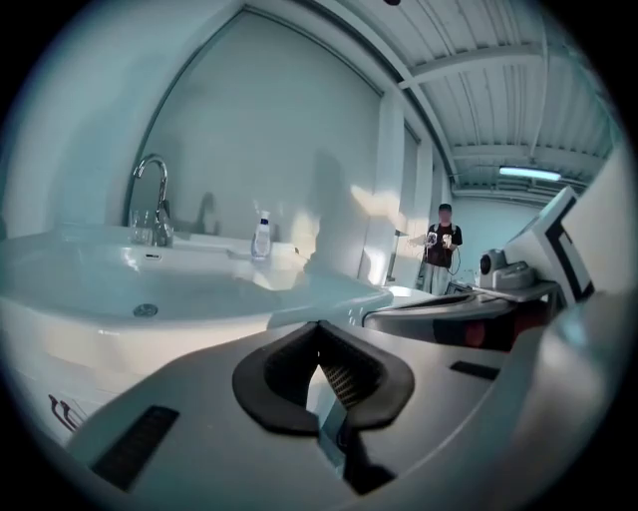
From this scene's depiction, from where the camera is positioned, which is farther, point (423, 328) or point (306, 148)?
point (306, 148)

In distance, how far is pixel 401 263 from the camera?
185.4 cm

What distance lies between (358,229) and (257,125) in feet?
3.14

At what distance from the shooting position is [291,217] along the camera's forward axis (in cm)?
81.1

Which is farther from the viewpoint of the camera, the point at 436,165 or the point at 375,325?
the point at 436,165

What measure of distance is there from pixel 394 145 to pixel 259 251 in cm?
138.8

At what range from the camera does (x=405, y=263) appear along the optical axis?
1827 millimetres

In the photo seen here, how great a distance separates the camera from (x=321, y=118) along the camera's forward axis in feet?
2.58

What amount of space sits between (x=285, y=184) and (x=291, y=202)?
10.1cm

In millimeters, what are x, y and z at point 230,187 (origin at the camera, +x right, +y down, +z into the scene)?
(-391, -291, 599)

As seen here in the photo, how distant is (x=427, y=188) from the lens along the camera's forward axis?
1639 millimetres

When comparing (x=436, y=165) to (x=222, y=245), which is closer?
(x=222, y=245)

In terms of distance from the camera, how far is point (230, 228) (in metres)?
0.64

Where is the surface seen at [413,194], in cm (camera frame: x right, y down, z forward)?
(125.7, -75.1, 171.2)

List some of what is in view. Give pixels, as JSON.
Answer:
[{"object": "person", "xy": [442, 244]}, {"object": "sink", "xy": [199, 290]}]

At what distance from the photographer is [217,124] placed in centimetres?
48.9

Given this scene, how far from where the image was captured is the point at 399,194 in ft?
3.87

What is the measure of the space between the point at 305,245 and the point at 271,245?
31.7cm
